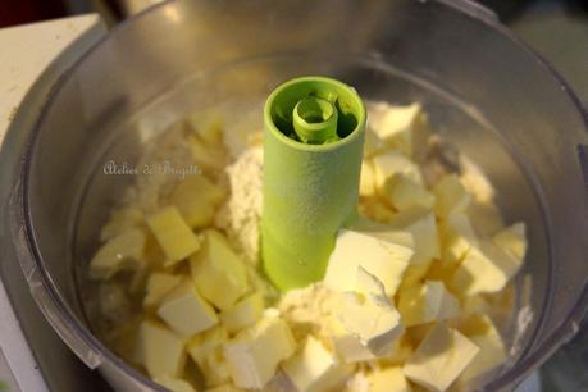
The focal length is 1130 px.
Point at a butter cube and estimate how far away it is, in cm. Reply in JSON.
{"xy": [367, 259], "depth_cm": 38.4}
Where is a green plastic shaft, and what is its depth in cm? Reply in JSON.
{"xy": [308, 174], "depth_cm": 36.6}
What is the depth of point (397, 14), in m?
0.460
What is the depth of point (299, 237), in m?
0.395
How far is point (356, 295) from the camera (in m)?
0.379
